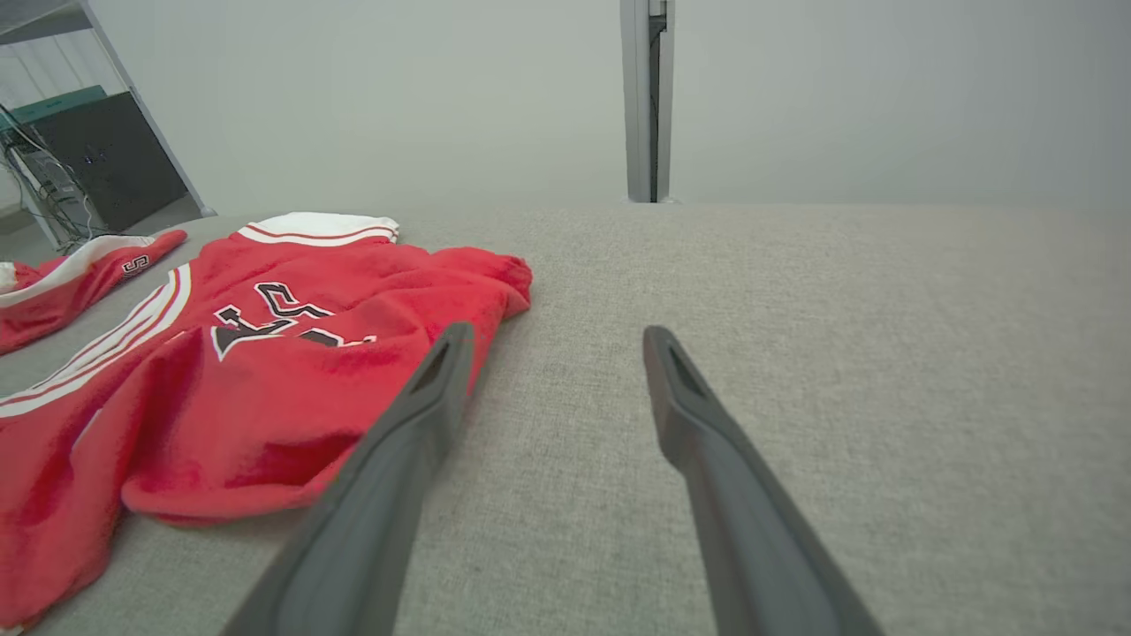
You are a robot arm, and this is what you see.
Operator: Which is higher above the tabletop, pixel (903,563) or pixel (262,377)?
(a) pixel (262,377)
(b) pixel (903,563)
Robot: a
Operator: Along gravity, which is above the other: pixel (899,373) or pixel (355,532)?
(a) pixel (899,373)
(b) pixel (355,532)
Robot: b
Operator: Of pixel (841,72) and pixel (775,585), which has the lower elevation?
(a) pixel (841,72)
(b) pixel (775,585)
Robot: a
